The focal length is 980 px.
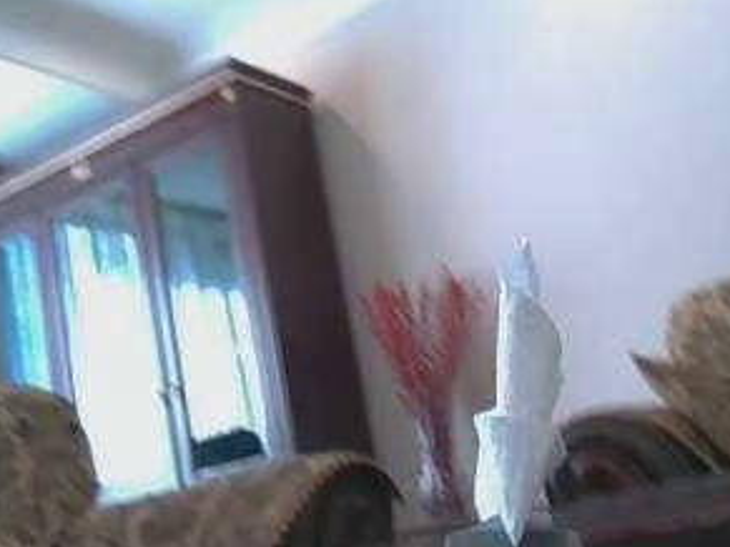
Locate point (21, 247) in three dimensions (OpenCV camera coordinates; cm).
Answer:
(-128.0, -9.5, 382.1)

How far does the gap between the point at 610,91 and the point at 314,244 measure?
1090 mm

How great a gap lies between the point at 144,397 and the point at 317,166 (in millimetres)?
985

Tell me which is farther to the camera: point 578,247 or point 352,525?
point 578,247

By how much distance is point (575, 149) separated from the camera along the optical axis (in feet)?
9.653

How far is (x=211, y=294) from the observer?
3.248 metres

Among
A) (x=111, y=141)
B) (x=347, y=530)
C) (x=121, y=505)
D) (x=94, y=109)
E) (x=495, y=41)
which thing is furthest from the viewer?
(x=94, y=109)

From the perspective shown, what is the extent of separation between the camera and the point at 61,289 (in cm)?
363.7

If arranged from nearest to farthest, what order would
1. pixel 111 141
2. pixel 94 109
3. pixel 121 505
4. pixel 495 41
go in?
pixel 121 505, pixel 495 41, pixel 111 141, pixel 94 109

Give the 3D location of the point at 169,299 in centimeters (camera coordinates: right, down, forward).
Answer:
(-64.0, 9.0, 332.1)

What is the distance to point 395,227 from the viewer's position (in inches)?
130.01

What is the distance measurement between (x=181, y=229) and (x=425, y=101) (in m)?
0.912

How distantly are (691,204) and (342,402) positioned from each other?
4.134 ft

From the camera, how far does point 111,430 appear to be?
3.431 metres

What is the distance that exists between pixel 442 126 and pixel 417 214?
299 mm

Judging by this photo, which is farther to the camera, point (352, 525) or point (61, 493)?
point (61, 493)

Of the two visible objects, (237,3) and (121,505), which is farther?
(237,3)

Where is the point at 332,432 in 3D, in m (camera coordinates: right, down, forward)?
(-0.099, 0.504, 3.104)

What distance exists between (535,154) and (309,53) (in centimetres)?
102.0

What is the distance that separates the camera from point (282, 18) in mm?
3703

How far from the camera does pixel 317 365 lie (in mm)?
3149

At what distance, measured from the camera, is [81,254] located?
362.7cm

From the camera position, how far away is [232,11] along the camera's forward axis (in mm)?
3804
